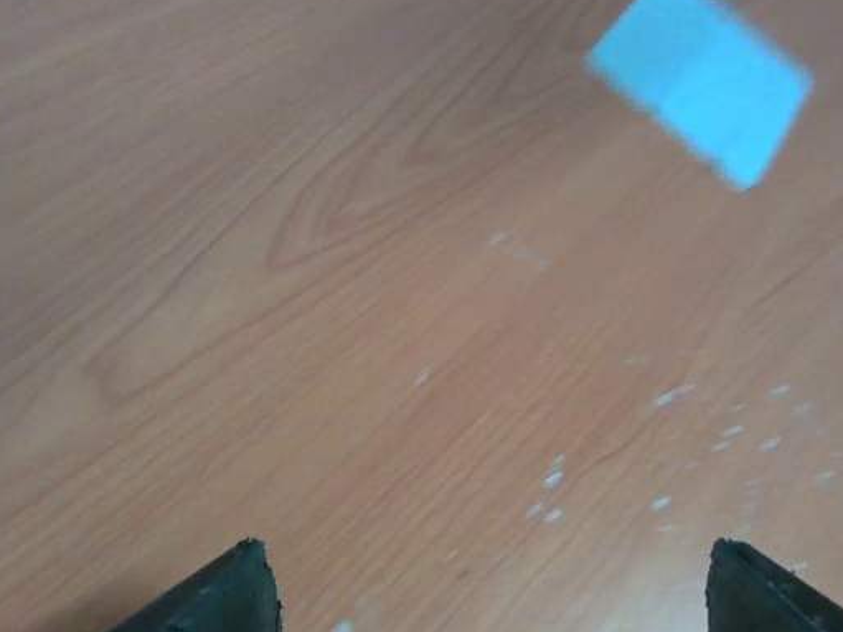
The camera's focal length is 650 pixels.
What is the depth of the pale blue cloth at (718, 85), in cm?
45.3
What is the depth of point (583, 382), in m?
0.335
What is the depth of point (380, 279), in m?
0.320
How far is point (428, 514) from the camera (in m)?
0.288
